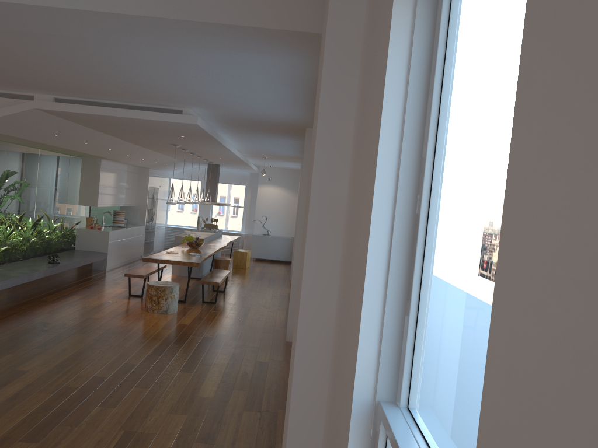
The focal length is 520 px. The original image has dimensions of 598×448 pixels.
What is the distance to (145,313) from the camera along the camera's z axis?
733cm

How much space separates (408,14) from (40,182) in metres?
9.10

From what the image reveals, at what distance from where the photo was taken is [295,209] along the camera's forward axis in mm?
15150

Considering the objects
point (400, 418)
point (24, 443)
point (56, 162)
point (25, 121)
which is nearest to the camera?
point (400, 418)

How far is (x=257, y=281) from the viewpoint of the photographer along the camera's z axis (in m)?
11.1

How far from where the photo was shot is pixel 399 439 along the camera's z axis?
992mm

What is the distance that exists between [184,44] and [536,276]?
297 cm

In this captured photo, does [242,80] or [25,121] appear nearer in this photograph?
[242,80]

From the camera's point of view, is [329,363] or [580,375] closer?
[580,375]

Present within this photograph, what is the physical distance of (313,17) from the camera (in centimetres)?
258

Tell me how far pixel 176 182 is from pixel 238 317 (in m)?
8.98

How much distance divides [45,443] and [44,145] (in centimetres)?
560

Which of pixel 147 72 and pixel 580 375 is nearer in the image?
pixel 580 375

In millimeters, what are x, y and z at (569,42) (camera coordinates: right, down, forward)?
(184, -123, 352)

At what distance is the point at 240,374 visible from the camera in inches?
205

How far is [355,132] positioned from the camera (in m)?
1.71

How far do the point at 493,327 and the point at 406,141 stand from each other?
0.78 meters

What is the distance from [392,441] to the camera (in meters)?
1.01

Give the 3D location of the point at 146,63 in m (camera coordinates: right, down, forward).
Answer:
(-1.15, -1.21, 3.91)

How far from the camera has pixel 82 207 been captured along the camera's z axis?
10808 millimetres

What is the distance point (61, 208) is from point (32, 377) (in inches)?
232

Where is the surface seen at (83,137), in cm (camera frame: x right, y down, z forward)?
(-322, -129, 773)

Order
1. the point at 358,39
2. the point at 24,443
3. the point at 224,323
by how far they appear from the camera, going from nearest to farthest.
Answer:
1. the point at 358,39
2. the point at 24,443
3. the point at 224,323
